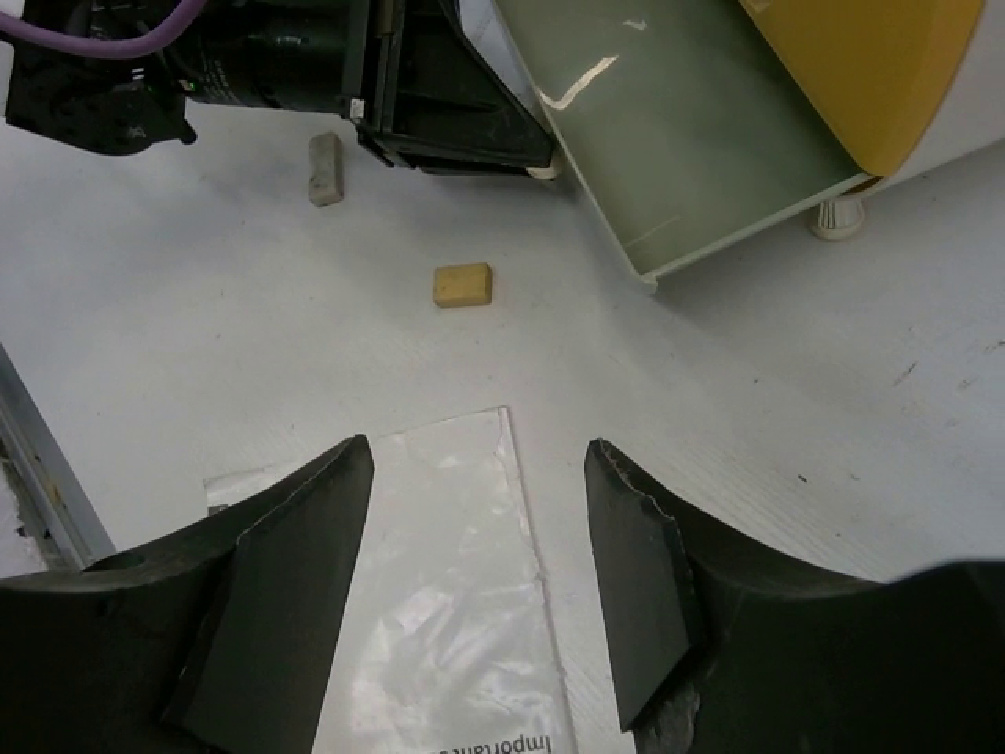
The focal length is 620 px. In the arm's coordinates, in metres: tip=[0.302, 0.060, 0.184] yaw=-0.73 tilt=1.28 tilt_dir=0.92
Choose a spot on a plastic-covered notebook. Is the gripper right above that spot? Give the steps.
Plastic-covered notebook: pixel (424, 613)
Going straight down, the gripper lands at: (580, 544)
Offset right in the picture: about -0.079 m
Offset up in the picture: about -0.032 m
Picture right, in the arm's axes = (cos(yaw), sin(yaw)) = (cos(-0.73), sin(-0.73)) = (0.745, -0.667)
Picture up, in the arm's axes = (-sin(yaw), cos(yaw)) = (0.667, 0.745)
Move = offset right * picture right + offset up * picture up = -0.079 * (0.745, -0.667) + (-0.032) * (0.667, 0.745) = (-0.080, 0.029) m
Goal = tip + move = (0.302, 0.060) + (-0.080, 0.029) = (0.222, 0.089) m
Length of the move = sqrt((-0.080)^2 + 0.029^2) = 0.085 m
Lined up (within 0.02 m)? 0.085 >= 0.02, so no
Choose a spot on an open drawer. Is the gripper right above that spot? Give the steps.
Open drawer: pixel (690, 143)
Going straight down, the gripper lands at: (580, 544)
Offset right in the picture: about 0.074 m
Offset up in the picture: about 0.216 m
Picture right, in the arm's axes = (cos(yaw), sin(yaw)) = (cos(-0.73), sin(-0.73)) = (0.745, -0.667)
Picture up, in the arm's axes = (-sin(yaw), cos(yaw)) = (0.667, 0.745)
Move = offset right * picture right + offset up * picture up = 0.074 * (0.745, -0.667) + 0.216 * (0.667, 0.745) = (0.199, 0.112) m
Goal = tip + move = (0.302, 0.060) + (0.199, 0.112) = (0.501, 0.172) m
Length of the move = sqrt(0.199^2 + 0.112^2) = 0.228 m
Lined up (within 0.02 m)? 0.228 >= 0.02, so no
